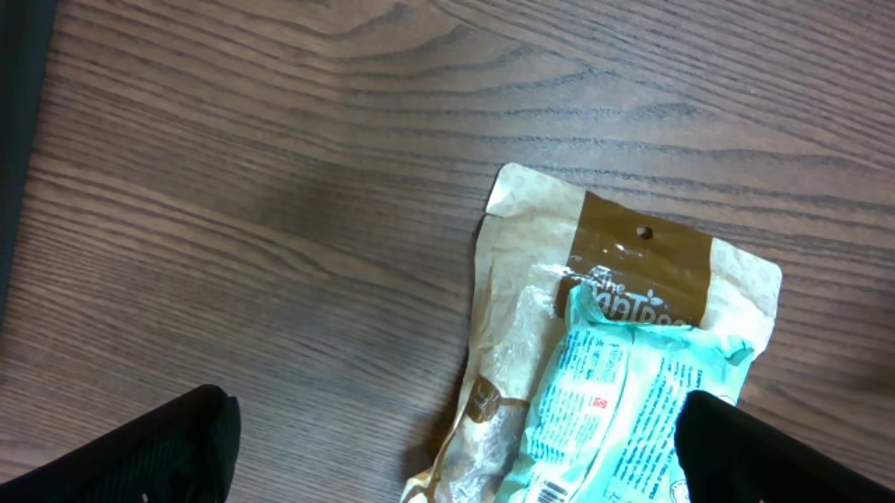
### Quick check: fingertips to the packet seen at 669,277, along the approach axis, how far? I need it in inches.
Approximately 4.5 inches.

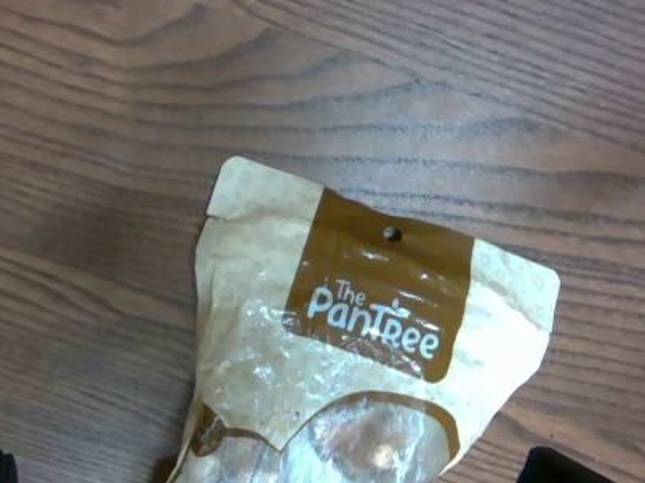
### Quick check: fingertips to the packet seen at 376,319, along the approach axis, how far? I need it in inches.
Approximately 4.3 inches.

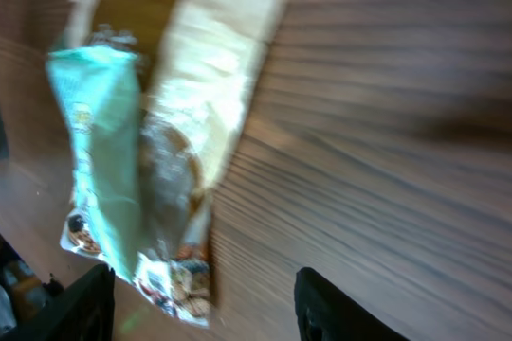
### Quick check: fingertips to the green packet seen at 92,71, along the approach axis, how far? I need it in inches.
Approximately 2.6 inches.

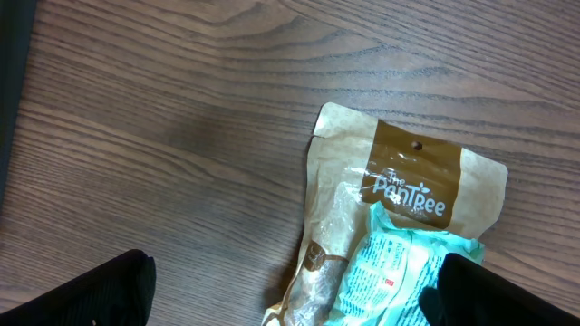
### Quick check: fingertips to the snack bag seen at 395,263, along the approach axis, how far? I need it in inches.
Approximately 2.8 inches.

